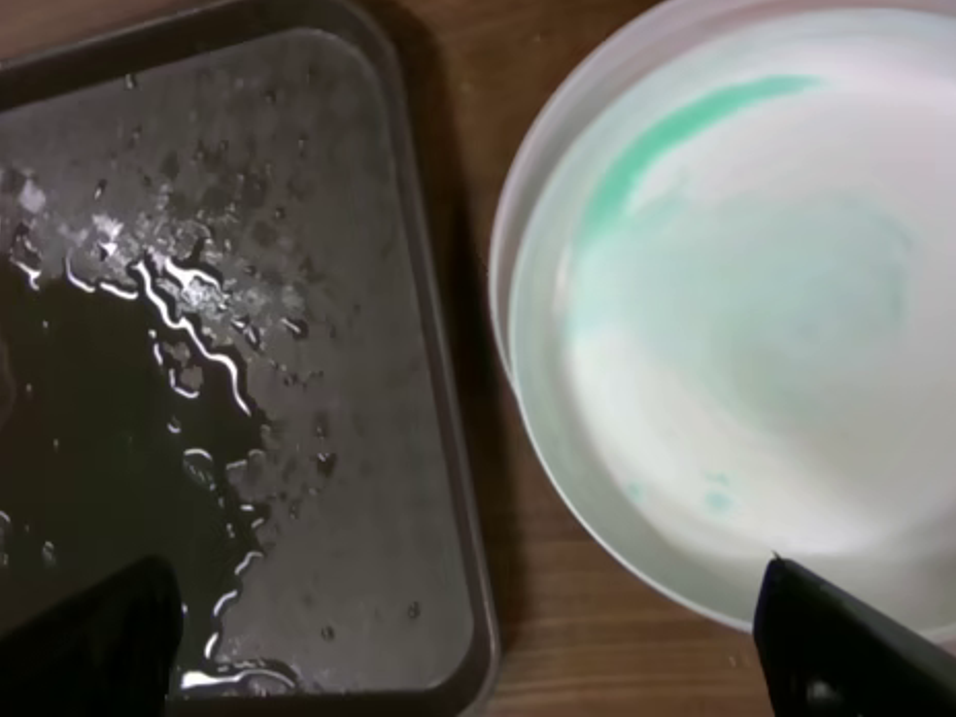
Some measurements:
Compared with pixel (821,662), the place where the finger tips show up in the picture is higher.
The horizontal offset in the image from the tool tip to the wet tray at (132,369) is 6 inches to the left.
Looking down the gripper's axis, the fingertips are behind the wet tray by 7 inches.
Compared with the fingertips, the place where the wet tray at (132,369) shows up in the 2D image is higher.
